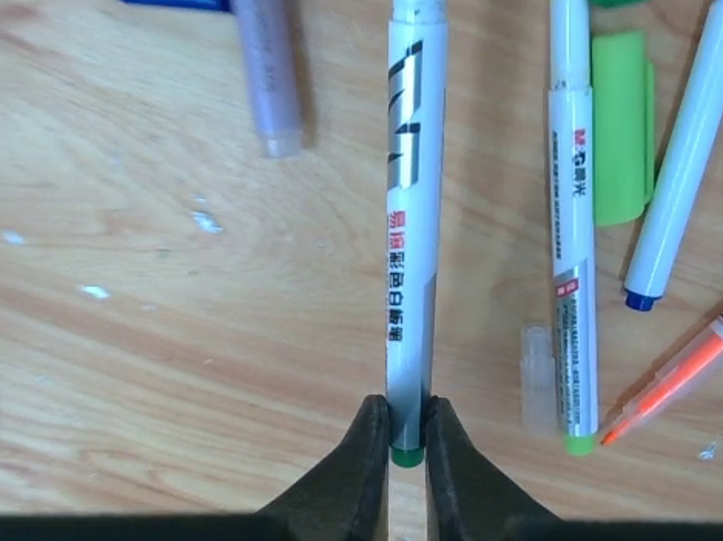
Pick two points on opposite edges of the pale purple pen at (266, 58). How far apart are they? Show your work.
Physical size ≈ 1.1 cm
Edges: (244, 62), (292, 55)
Size in the image = √((292 - 244)² + (62 - 55)²) = 49 px
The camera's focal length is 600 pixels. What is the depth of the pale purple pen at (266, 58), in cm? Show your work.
Depth = focal length · physical size / size in the image = 600 · 1.1 / 49 = 13.5 cm
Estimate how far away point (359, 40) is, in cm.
14.0
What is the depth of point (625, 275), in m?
0.159
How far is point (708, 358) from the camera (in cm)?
16.0
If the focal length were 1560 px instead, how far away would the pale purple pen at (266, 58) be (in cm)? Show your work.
Depth = focal length · physical size / size in the image = 1560 · 1.1 / 49 = 35.0 cm
